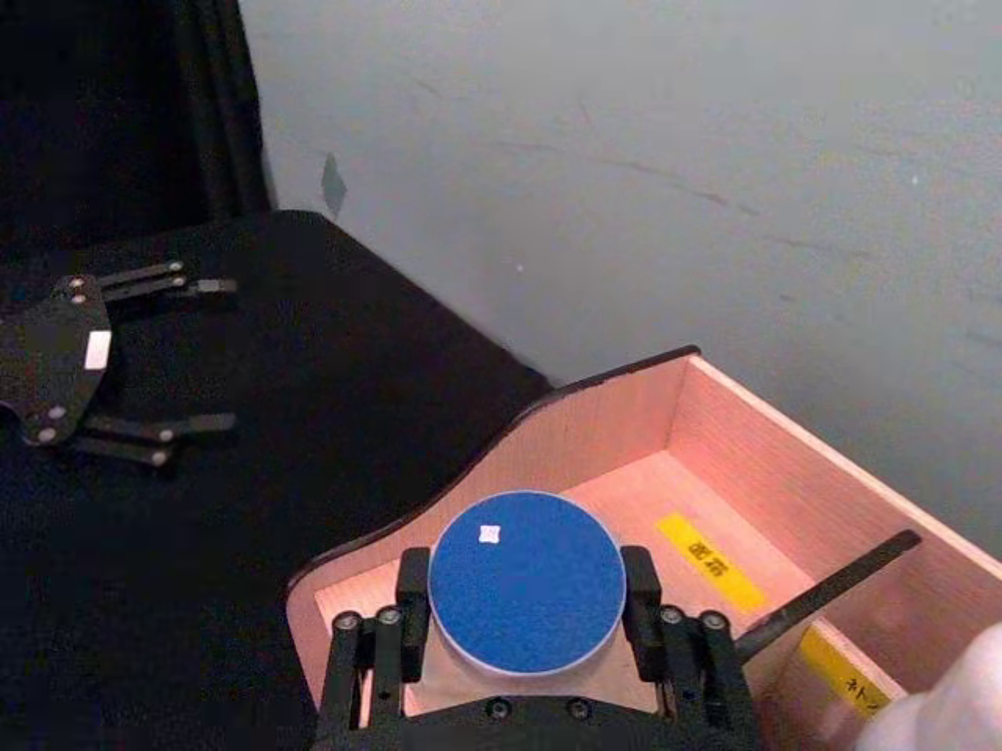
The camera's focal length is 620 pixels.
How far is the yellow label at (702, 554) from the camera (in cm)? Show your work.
Real size ≈ 5.0 cm
Opposite edges: (664, 517), (757, 607)
Size in the image = √((757 - 664)² + (607 - 517)²) = 129 px
Depth = focal length × real size / size in the image = 620 × 5.0 / 129 = 24.0 cm
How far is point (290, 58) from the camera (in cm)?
68.0
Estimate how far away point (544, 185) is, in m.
0.42
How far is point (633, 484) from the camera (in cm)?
27.9
